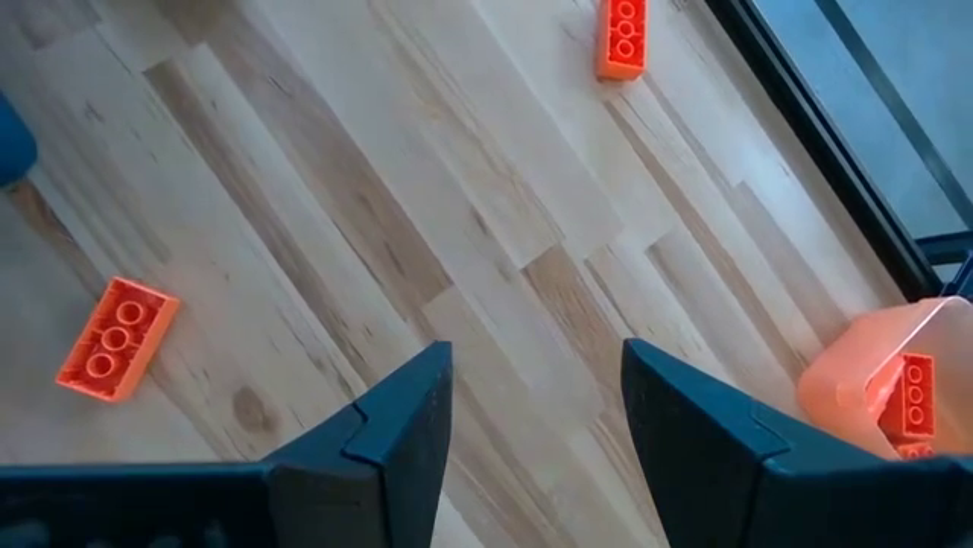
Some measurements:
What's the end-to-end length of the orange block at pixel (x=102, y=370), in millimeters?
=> ~66mm
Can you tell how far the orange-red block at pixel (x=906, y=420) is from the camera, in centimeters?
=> ~39.6cm
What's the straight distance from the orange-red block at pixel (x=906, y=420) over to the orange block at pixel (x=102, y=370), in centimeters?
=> ~57.3cm
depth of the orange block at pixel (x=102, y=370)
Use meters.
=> ~0.280m
